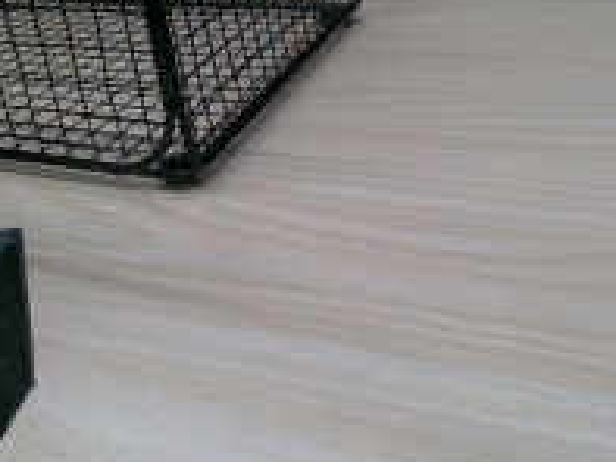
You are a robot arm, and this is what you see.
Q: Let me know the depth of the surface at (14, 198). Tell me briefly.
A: Roughly 26.3 centimeters from the viewpoint.
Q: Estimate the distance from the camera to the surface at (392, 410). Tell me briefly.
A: It's about 17.0 centimeters away.
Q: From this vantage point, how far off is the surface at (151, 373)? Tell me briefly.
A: I'd estimate 18.4 centimeters.
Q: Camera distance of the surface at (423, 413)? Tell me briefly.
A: It's roughly 16.8 centimeters from the lens.
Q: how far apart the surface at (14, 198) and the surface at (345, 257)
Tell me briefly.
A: approx 13.7 centimeters
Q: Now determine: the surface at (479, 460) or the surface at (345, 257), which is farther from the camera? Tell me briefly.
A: Probably the surface at (345, 257).
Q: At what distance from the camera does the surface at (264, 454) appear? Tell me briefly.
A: Maybe 16.1 centimeters.
